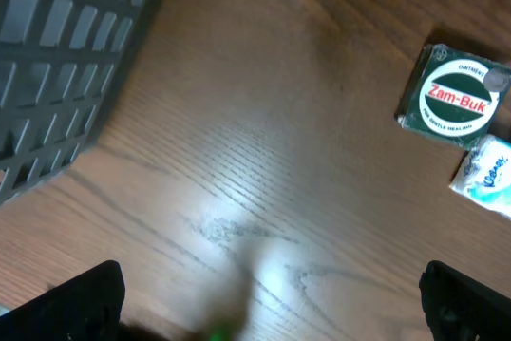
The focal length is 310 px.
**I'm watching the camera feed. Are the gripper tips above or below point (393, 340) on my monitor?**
The gripper tips appear above point (393, 340) in the shot.

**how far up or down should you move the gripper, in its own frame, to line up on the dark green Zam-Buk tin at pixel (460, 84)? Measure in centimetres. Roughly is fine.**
The up/down offset of the dark green Zam-Buk tin at pixel (460, 84) from the tool axis, in the end effector's frame, is 3 cm up.

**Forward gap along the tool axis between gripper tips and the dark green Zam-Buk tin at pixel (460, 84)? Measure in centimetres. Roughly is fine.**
Roughly 16 cm.

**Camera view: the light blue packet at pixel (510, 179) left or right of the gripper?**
For the light blue packet at pixel (510, 179), it's right.

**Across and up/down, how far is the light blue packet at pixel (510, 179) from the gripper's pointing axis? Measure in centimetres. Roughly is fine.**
To center the light blue packet at pixel (510, 179) on the tool axis, the gripper moves 18 cm right and 4 cm down.

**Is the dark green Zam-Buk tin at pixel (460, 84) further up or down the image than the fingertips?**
In the image, the dark green Zam-Buk tin at pixel (460, 84) appears further up.

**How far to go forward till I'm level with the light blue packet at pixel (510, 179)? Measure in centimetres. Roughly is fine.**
About 14 cm.

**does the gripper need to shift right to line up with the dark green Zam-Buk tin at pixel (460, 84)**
yes

